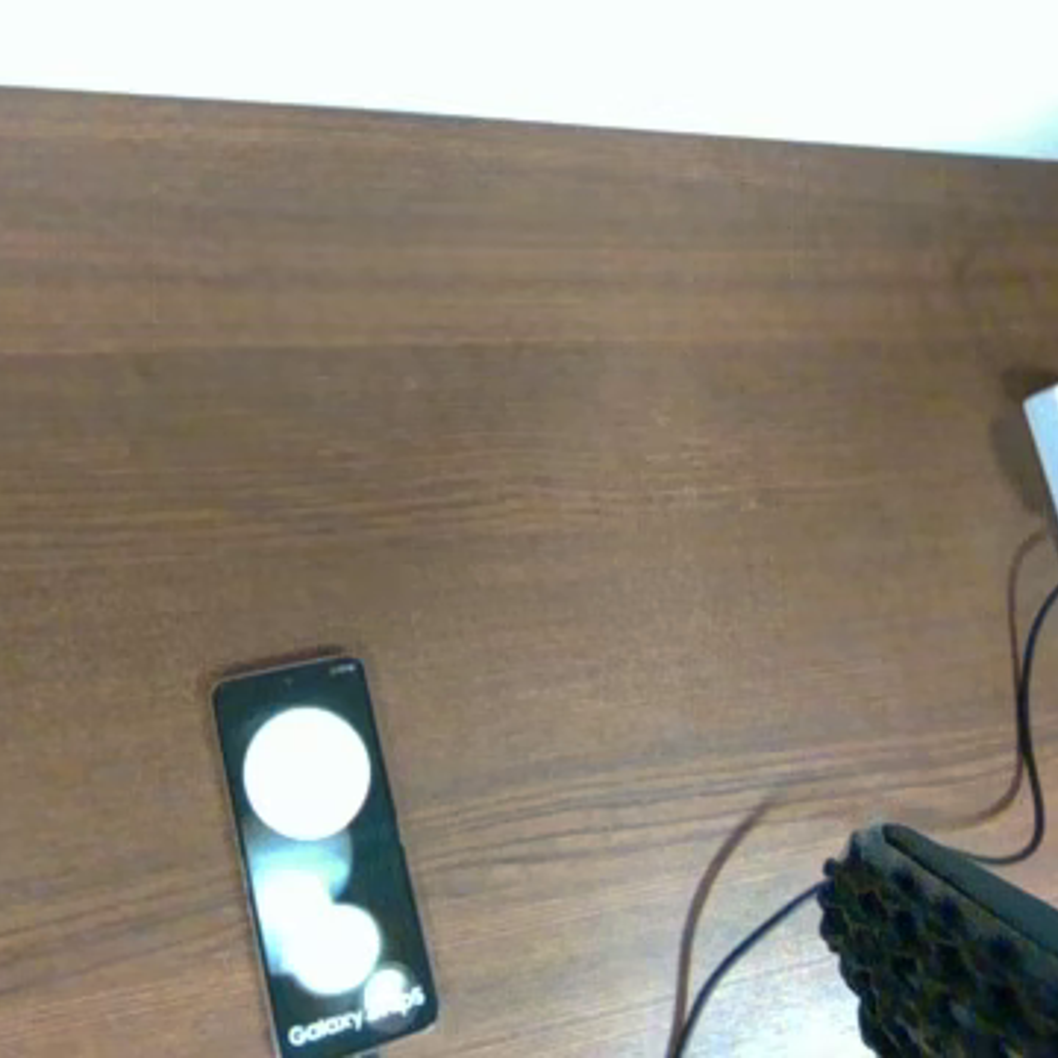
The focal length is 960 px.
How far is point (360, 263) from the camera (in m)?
0.51
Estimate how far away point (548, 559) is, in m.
0.50
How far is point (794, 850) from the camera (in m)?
0.49
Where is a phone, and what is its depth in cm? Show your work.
Pixel: (342, 956)
Endpoints: (245, 874), (401, 843)
Size in the image = √((401 − 245)² + (874 − 843)²) = 159 px
Real size ≈ 6.9 cm
Distance from the camera = focal length × real size ÷ size in the image = 960 × 6.9 ÷ 159 = 41.7 cm
